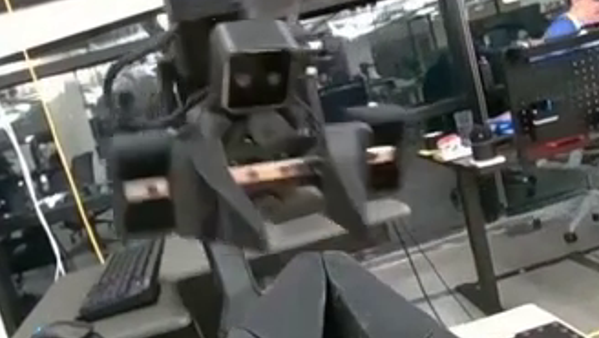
<question>Work out which of the point at (499, 307) and the point at (63, 183) is closer to the camera.</question>
<answer>I'd say the point at (499, 307).</answer>
<question>Measured from the camera, is the point at (63, 94) farther than the point at (115, 335)?</question>
<answer>yes</answer>
<question>The point at (81, 48) and the point at (495, 66): which of them is farther from the lens?</question>
<answer>The point at (81, 48), I'd say.</answer>
<question>Compute the norm of the vector from the point at (495, 66) to the point at (63, 94).</question>
<answer>Around 2.42 m.</answer>
<question>Find the distance between the point at (101, 24) and the camera.</question>
<answer>About 3.35 m from the camera.</answer>
<question>Could you tell me how far apart the point at (115, 335) and the point at (499, 307) really are?</question>
<answer>I'd say 2.22 m.</answer>
<question>How far is the point at (81, 48) from the point at (63, 183)?</question>
<answer>The distance is about 0.80 m.</answer>
